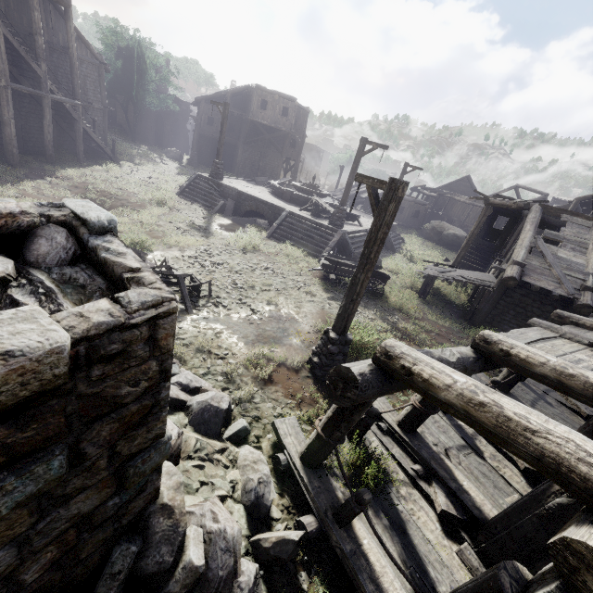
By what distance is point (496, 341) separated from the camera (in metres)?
4.77

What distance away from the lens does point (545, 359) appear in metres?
4.26

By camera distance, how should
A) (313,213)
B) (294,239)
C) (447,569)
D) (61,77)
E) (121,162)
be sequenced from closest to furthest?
1. (447,569)
2. (294,239)
3. (313,213)
4. (61,77)
5. (121,162)

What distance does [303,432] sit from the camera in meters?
5.85

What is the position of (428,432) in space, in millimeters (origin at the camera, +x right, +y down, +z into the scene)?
(2839, 2919, 6375)

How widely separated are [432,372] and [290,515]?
10.5ft

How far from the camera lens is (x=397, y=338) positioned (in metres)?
10.3

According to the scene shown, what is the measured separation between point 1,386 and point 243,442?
179 inches

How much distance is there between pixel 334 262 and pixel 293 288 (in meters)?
2.37

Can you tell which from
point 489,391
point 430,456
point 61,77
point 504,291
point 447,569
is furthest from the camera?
point 61,77

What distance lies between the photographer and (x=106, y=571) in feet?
9.05

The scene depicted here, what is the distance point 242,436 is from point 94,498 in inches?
122

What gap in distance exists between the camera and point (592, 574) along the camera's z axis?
6.28 feet

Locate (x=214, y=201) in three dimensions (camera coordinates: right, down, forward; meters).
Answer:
(-5.40, -6.26, 19.53)

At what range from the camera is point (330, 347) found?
697 cm

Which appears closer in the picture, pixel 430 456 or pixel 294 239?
pixel 430 456

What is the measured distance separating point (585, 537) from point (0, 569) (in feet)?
12.4

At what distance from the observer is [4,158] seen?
1698 centimetres

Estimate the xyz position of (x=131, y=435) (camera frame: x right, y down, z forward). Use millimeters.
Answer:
(-1289, 1079, 2311)

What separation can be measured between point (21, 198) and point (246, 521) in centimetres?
1670

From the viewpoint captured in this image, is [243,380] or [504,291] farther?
[504,291]

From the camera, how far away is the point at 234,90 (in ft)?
103

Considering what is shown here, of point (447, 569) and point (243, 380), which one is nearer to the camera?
point (447, 569)
